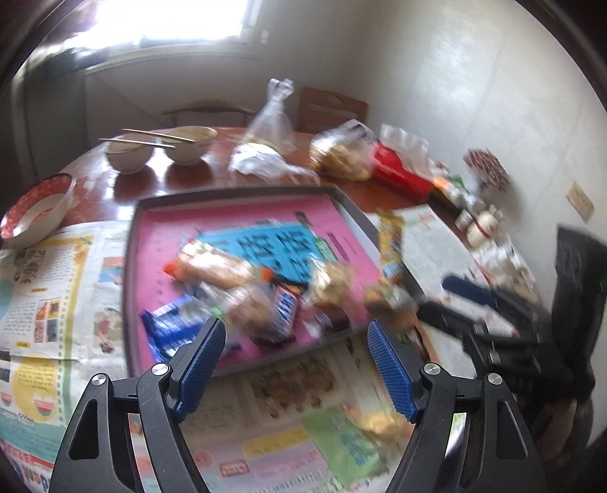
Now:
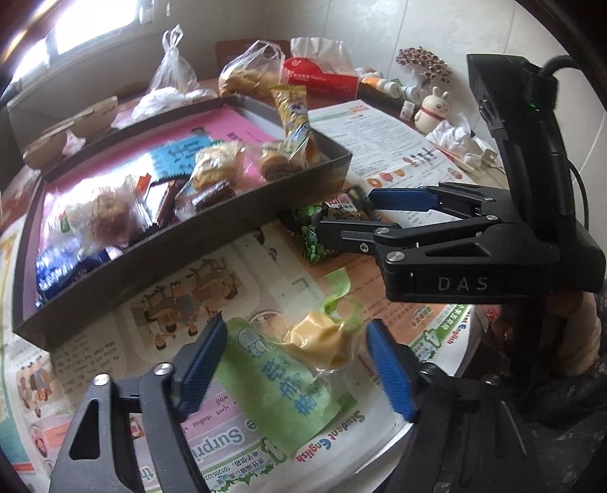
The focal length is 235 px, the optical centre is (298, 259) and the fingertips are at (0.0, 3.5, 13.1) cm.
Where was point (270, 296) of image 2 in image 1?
[352, 393]
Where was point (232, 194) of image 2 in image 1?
[349, 324]
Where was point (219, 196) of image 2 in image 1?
[342, 325]
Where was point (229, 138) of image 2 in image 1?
[329, 238]
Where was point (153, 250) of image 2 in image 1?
[291, 356]
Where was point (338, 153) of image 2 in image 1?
[415, 290]
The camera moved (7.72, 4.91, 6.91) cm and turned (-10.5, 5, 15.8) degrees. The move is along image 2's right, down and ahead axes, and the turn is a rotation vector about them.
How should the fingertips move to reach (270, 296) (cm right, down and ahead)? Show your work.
In image 1: (352, 393)
Lens distortion: too large to triangulate
Depth by eye ≈ 14.3 cm
Right of the camera = (x − centre x) × depth / focal length = (270 − 298) × 14.3 / 235 = -1.7 cm
Down from the camera = (y − centre y) × depth / focal length = (296 − 259) × 14.3 / 235 = 2.3 cm
From the fingertips = (right, down, depth) − fingertips = (-1.7, 2.3, 14.3) − (0.0, 3.5, 13.1) = (-1.7, -1.2, 1.2) cm
Between the fingers? no
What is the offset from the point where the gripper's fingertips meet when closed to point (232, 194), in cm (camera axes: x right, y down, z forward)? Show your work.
In image 1: (349, 324)
Lens distortion: small
Without the rotation = (349, 324) rotated by (10.5, -5, -15.8) degrees = (336, 267)
Parallax in x = 336 − 232 = 104 px
Pixels from centre = 336 − 298 = 38 px
Depth = (focal length × move right − pixels from centre × move ahead) / parallax = (235 × 7.72 − 38 × 6.91) / 104 = (1814.2 − 262.58) / 104 = 1551.62 / 104 = 14.9 cm
Right of the camera ≈ -4.5 cm
Down from the camera ≈ -4.4 cm
From the fingertips = (right, down, depth) − fingertips = (-4.5, -4.4, 14.9) − (0.0, 3.5, 13.1) = (-4.5, -7.9, 1.8) cm
Between the fingers? no
